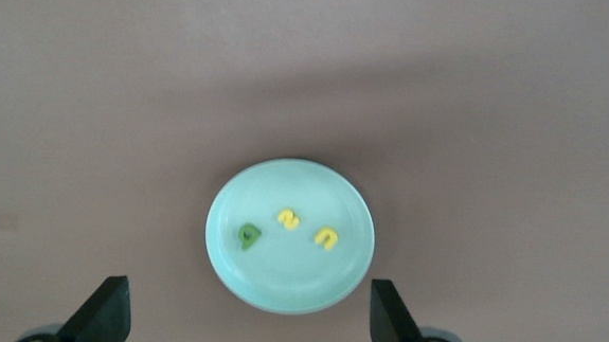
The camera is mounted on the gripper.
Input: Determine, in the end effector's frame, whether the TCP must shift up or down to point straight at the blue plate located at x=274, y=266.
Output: Shift down.
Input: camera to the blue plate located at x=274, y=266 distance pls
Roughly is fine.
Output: The blue plate sits about 51 cm away.
